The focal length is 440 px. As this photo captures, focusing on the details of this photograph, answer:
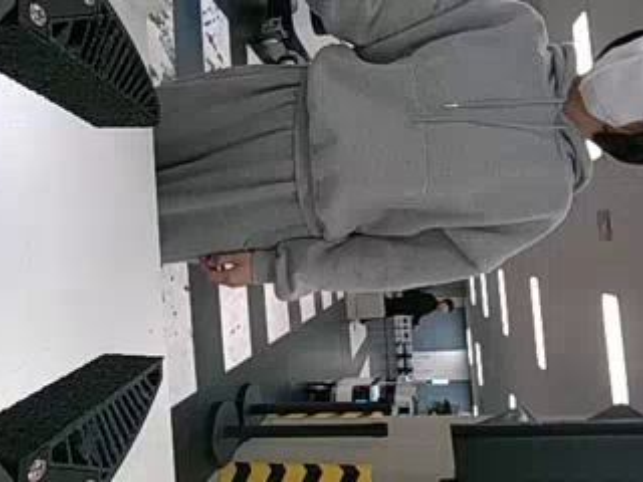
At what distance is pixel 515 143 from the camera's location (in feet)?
2.309

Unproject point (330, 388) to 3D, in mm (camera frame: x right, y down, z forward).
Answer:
(83, 1380, 4076)

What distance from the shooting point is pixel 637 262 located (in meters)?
3.143

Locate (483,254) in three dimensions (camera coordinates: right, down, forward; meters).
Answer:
(0.277, 0.022, 0.747)

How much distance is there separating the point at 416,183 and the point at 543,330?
5.804 meters

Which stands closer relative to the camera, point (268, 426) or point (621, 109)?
point (621, 109)

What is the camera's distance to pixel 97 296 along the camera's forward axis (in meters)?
0.490

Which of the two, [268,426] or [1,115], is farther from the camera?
[268,426]

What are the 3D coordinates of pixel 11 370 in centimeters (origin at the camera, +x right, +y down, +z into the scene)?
(-27.2, 11.4, 37.9)

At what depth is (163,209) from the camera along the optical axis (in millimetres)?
778

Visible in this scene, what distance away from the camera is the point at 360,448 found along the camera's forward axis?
2416 millimetres

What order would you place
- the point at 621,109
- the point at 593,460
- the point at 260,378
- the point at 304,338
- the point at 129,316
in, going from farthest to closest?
the point at 304,338 → the point at 260,378 → the point at 593,460 → the point at 621,109 → the point at 129,316

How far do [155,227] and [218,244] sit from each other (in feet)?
0.666

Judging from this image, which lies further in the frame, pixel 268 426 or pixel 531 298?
pixel 531 298

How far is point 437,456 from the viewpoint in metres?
2.242

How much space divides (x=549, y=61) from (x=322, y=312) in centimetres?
439.4

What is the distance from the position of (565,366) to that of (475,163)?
515.7cm

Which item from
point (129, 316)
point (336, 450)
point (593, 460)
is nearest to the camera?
point (129, 316)

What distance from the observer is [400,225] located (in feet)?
2.481

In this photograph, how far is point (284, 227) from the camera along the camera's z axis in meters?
0.785

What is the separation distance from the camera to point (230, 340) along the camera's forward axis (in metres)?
2.537

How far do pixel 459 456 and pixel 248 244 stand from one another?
43.20 inches

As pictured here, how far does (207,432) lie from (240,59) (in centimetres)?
241.1
